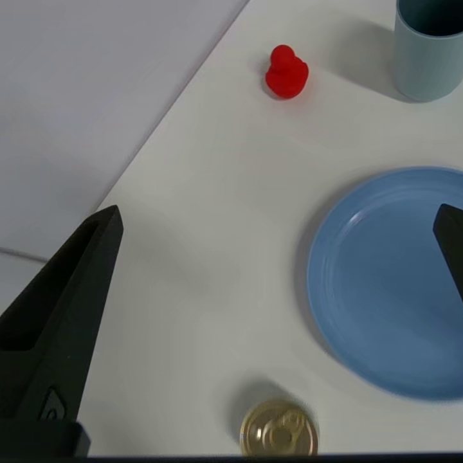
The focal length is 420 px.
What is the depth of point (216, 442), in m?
0.392
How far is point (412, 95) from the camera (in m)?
0.411
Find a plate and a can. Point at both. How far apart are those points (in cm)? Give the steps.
Plate: pixel (390, 316), depth ≈ 37.3 cm
Can: pixel (279, 433), depth ≈ 34.7 cm
Offset in the image plane ≈ 13.8 cm
Depth offset = 37.3 - 34.7 = 2.6 cm
Straight-line distance = √(offset in the image plane² + depth offset²) = √(13.8² + 2.6²) = 14.0 cm
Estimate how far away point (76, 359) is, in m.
0.085
